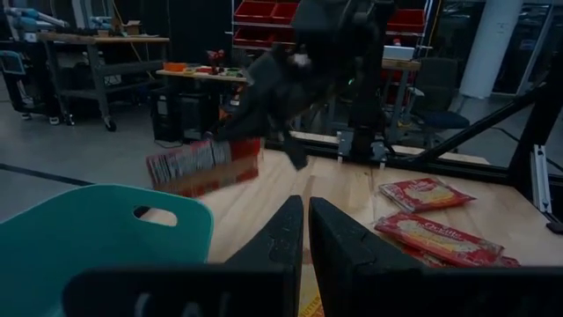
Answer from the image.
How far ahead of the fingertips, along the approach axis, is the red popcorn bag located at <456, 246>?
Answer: 0.259 meters
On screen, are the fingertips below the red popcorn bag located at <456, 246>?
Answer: no
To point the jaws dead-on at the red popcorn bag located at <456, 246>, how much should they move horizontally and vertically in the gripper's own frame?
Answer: right: 0.248 meters; down: 0.211 meters
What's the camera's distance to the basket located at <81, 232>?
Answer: 0.329 meters
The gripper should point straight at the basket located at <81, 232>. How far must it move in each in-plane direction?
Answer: left: 0.246 meters; down: 0.136 meters
